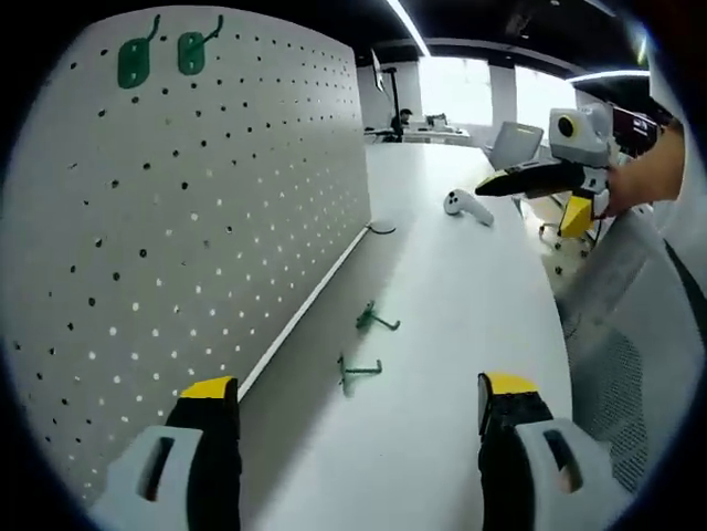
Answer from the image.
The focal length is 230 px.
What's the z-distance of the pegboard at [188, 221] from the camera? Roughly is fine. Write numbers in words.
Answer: fourteen centimetres
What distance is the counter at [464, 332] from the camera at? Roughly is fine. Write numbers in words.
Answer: twenty-five centimetres
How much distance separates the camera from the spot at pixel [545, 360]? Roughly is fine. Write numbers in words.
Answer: nineteen centimetres
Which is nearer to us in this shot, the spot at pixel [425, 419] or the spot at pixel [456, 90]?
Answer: the spot at pixel [425, 419]
